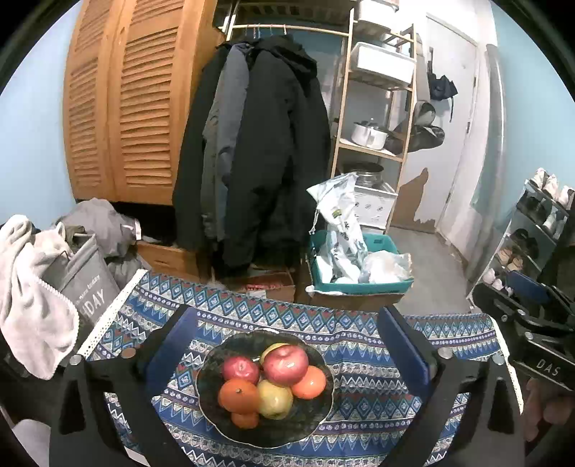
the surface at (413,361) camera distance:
6.9 cm
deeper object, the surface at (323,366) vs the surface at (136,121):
the surface at (136,121)
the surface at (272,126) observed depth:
53.7 cm
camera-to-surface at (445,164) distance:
141.4 cm
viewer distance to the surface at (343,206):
71.3 cm
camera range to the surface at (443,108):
115.3 cm
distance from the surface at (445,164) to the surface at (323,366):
187.4 cm
